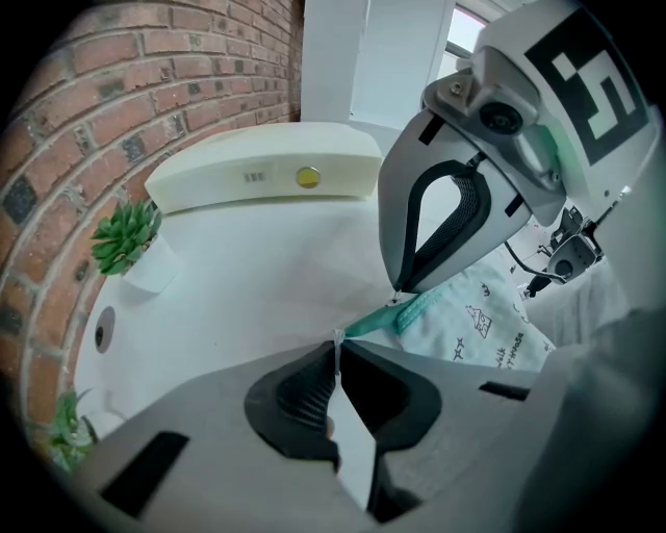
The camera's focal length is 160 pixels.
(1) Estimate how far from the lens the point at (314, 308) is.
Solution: 12.3 cm
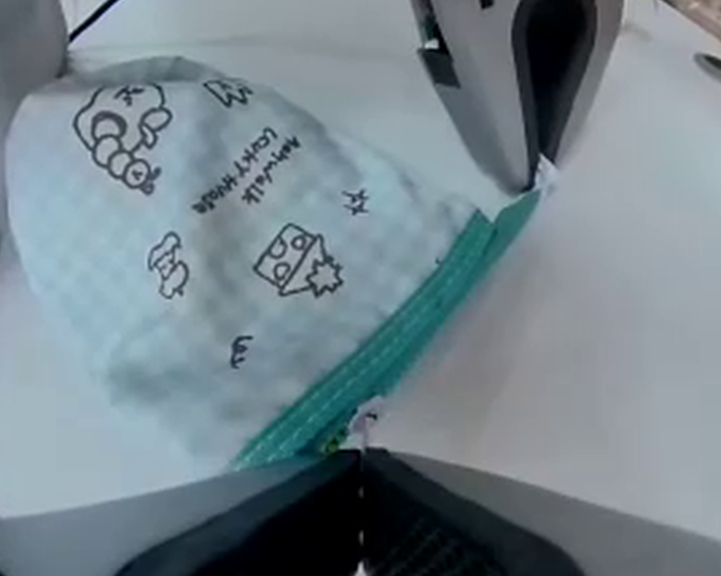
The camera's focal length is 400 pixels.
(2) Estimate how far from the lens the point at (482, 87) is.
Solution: 12.8 cm
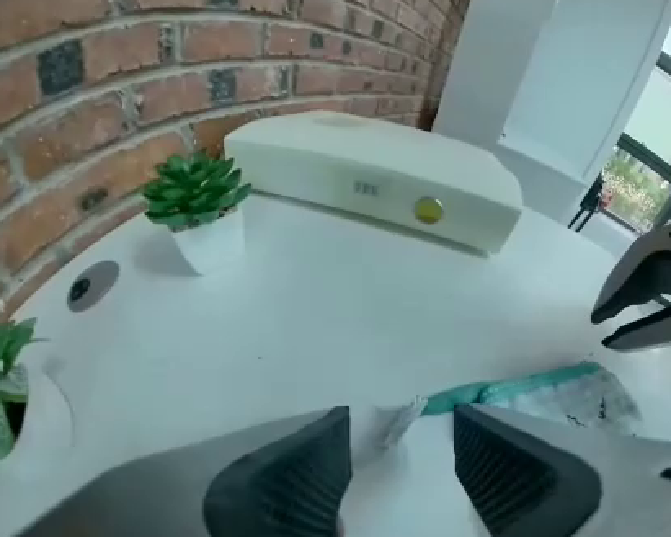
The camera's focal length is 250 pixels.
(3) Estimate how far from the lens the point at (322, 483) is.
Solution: 6.6 cm
